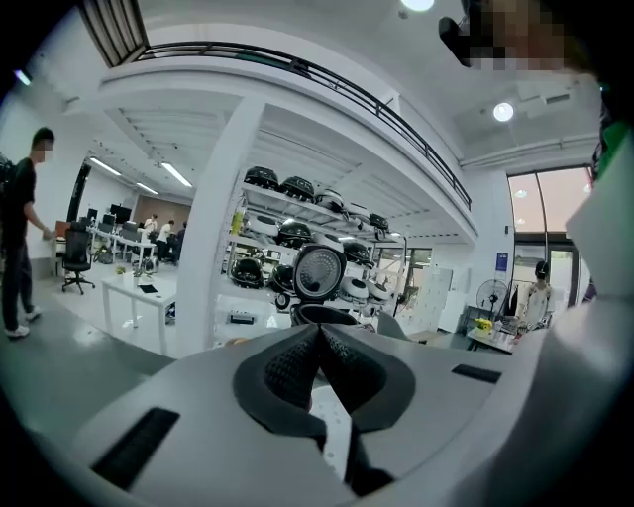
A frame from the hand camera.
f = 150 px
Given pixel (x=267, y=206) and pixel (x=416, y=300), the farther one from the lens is pixel (x=416, y=300).
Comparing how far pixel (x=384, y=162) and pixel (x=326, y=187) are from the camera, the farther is pixel (x=326, y=187).
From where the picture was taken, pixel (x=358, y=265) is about 148 centimeters away.
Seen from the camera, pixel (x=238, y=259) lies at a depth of 137 centimeters.
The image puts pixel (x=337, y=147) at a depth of 146 centimeters.
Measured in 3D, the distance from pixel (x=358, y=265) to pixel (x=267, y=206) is 120 centimeters.
